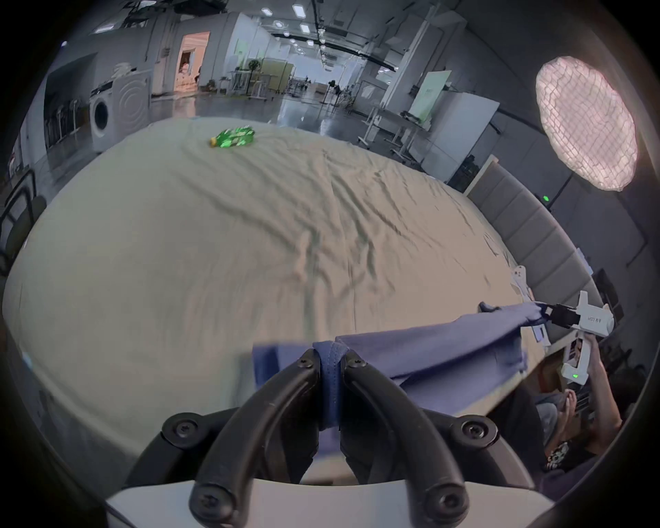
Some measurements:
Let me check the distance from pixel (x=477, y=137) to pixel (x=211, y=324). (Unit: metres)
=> Approximately 3.320 metres
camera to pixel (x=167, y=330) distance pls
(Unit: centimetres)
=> Approximately 17.7 centimetres
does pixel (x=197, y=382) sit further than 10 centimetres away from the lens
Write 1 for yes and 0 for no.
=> 1
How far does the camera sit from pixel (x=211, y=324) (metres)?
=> Approximately 0.205 metres
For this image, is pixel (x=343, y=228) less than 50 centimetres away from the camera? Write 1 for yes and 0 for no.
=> 1
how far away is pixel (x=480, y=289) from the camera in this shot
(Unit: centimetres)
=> Approximately 46.5 centimetres
